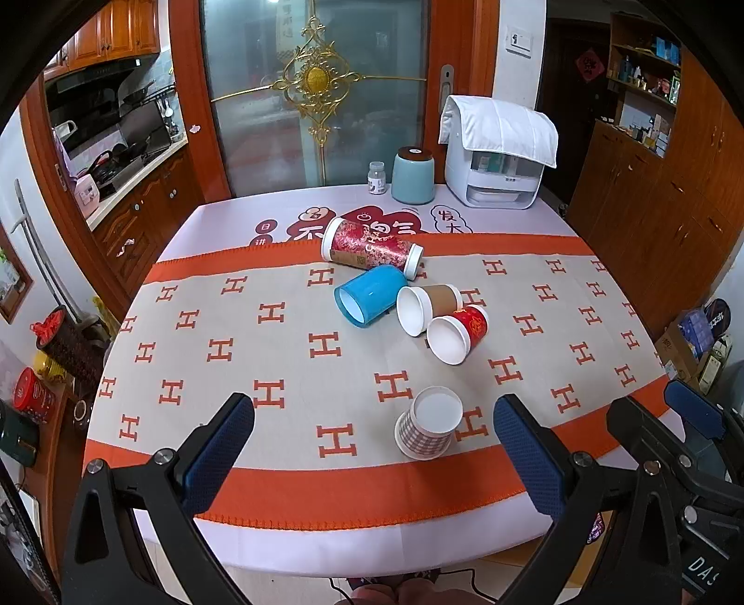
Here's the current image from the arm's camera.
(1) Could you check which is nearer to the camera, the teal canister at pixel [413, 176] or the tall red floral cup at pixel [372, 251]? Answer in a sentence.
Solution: Looking at the teal canister at pixel [413, 176] and the tall red floral cup at pixel [372, 251], the camera sits closer to the tall red floral cup.
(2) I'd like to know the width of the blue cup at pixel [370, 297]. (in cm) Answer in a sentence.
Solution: The span of the blue cup at pixel [370, 297] from edge to edge is 7 centimeters.
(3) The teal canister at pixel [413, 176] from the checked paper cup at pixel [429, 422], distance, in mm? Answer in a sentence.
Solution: The teal canister at pixel [413, 176] and the checked paper cup at pixel [429, 422] are 595 millimeters apart.
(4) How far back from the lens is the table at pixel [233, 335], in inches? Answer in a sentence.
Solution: The distance from the camera to the table at pixel [233, 335] is 17 inches.
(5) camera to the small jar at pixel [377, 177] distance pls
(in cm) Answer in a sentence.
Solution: In this image, the depth of the small jar at pixel [377, 177] is roughly 72 centimeters.
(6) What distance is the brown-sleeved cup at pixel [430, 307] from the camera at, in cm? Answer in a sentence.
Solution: Relative to the camera, the brown-sleeved cup at pixel [430, 307] sits at a depth of 40 centimeters.
